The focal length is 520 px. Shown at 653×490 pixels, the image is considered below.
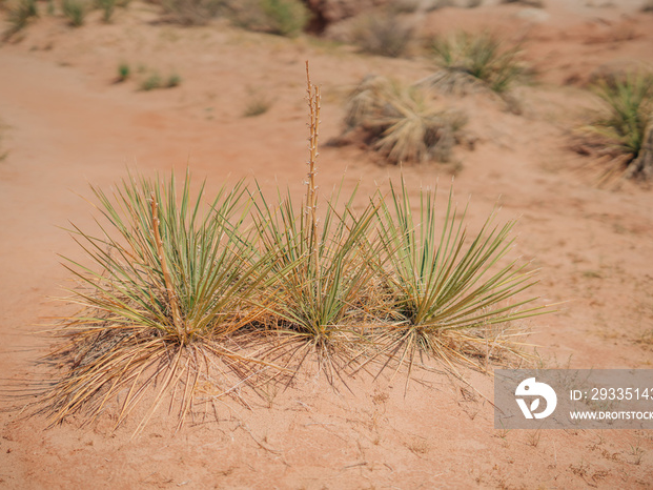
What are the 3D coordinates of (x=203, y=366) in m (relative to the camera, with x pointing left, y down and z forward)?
(0.67, 0.66, 2.80)

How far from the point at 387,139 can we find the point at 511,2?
11.9 meters

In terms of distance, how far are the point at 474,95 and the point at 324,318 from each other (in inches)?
278

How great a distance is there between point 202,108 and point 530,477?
361 inches

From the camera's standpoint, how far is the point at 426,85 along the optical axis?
8.96m

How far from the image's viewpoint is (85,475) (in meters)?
2.38

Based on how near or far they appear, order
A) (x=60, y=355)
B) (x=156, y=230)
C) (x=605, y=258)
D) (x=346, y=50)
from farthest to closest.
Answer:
(x=346, y=50)
(x=605, y=258)
(x=60, y=355)
(x=156, y=230)

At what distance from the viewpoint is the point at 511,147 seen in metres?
7.85

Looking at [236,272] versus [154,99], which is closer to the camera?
[236,272]

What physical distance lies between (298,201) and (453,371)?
3368 mm

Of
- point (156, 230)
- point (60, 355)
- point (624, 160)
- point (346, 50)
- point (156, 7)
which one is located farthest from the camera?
point (156, 7)

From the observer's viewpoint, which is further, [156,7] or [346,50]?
[156,7]

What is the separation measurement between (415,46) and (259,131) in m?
6.79

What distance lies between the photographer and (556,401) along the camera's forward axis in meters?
2.99

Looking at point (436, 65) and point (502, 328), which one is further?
point (436, 65)

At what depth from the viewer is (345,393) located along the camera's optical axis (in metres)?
2.77

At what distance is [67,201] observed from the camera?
610 centimetres

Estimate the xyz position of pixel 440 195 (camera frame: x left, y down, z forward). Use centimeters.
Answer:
(-146, -64, 662)

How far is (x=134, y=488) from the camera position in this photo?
2.32m

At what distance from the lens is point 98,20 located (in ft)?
45.9

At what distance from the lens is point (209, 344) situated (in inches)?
113

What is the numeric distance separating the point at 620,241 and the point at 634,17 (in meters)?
11.9

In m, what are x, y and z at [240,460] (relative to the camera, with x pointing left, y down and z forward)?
(0.41, 1.01, 2.43)
